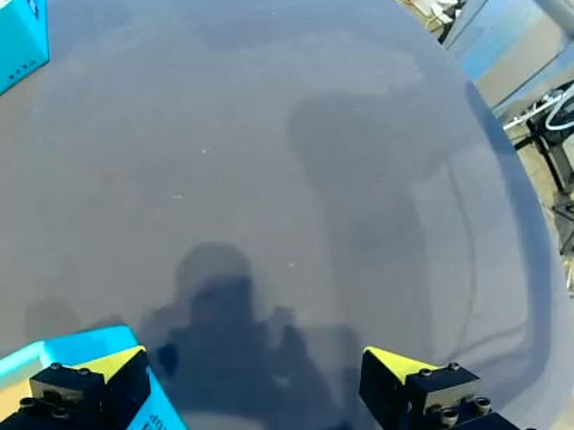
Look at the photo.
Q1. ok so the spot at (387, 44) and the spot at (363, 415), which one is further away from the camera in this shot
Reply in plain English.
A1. That would be the spot at (387, 44).

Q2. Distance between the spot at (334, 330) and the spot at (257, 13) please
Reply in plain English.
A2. Close to 448 mm.

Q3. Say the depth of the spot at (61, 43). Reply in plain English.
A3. 315 mm or so.

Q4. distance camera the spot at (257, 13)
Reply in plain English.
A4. 383 mm, roughly.

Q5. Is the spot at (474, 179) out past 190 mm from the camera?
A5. Yes.

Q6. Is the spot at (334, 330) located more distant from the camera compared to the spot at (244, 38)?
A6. No.

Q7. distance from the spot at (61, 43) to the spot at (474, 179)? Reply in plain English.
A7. Estimated: 665 mm.

